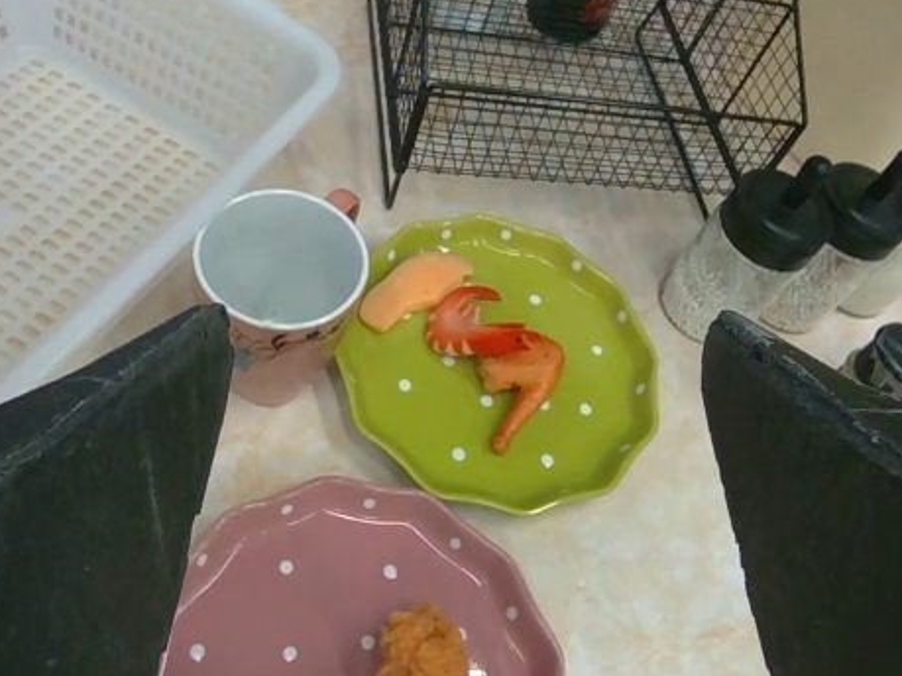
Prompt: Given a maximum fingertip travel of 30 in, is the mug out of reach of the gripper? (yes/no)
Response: no

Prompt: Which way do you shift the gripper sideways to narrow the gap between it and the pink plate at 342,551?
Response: left

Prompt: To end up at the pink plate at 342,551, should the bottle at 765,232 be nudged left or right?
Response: left

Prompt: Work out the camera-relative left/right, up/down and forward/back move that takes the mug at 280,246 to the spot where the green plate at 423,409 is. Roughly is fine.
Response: 3 in right; 4 in down; 1 in forward

